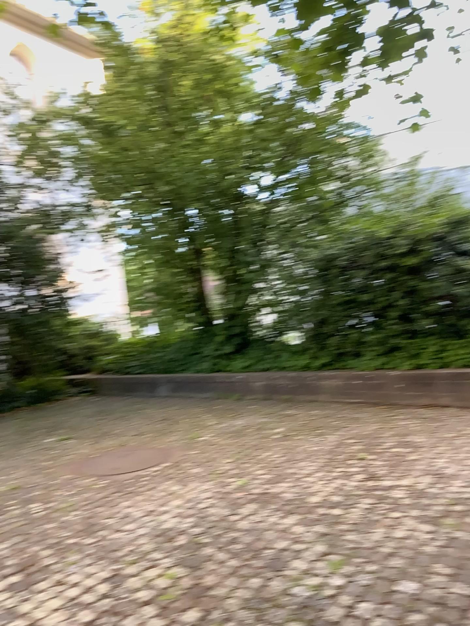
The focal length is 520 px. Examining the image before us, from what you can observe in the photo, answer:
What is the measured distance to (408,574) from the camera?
2.32m

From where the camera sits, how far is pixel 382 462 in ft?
12.5

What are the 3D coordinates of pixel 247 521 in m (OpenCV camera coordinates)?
(0.08, 1.24, 3.02)

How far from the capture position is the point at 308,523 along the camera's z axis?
2.91 metres

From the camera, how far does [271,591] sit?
7.51 ft

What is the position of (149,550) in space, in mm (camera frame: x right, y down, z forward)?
(-448, 1295, 2770)

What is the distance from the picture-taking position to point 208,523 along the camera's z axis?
9.96 ft

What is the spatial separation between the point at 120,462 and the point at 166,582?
2053 millimetres

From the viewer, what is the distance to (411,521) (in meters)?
2.84

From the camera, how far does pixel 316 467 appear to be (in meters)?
3.83

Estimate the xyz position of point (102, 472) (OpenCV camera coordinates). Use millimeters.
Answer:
(-1043, 1320, 4156)

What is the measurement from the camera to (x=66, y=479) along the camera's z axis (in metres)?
4.06

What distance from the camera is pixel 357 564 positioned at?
2441 mm

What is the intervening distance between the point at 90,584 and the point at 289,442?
2.35 metres
